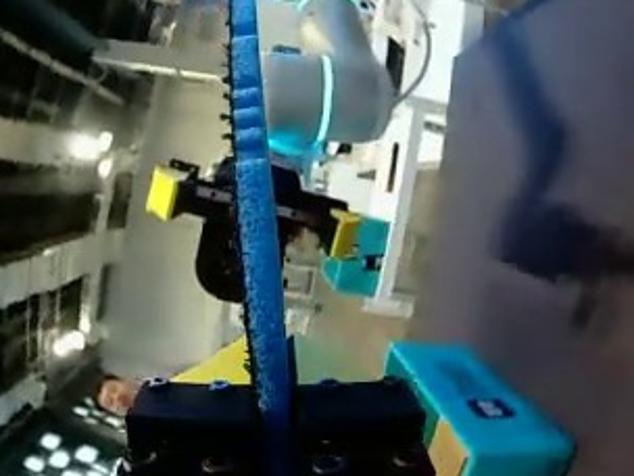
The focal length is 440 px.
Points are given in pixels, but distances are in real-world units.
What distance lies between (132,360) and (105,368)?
0.668 metres

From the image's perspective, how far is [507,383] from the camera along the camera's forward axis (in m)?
0.581

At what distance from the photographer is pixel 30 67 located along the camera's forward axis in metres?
4.815

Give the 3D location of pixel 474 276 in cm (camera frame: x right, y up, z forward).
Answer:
(28.5, -7.6, 76.7)

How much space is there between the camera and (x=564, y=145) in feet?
1.753

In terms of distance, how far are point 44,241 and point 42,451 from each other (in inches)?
161.23

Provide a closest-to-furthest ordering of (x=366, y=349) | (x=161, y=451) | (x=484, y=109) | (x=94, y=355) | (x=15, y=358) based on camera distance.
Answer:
1. (x=161, y=451)
2. (x=484, y=109)
3. (x=366, y=349)
4. (x=15, y=358)
5. (x=94, y=355)

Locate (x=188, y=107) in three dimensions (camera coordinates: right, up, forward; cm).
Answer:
(-227.3, 228.2, 733.7)

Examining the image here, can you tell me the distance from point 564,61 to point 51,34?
6.570 meters

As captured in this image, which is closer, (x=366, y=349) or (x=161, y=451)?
(x=161, y=451)

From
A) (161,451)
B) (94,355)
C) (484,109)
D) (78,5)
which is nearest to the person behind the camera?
(161,451)

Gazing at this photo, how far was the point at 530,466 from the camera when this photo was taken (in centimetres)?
39.4

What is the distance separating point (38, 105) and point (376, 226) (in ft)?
19.437

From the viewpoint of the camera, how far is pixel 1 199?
510.0 centimetres

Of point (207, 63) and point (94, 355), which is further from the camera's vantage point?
point (94, 355)

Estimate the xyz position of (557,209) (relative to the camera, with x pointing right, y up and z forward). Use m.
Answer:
(0.330, 0.027, 0.539)

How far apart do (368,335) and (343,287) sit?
2.696m

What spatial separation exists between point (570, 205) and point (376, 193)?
130.1 centimetres

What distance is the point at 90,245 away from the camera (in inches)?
298.29

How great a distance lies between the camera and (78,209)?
23.282ft

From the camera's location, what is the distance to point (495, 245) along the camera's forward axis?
0.707 m

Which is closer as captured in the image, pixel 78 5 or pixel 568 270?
pixel 568 270

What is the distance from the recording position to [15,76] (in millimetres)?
4602
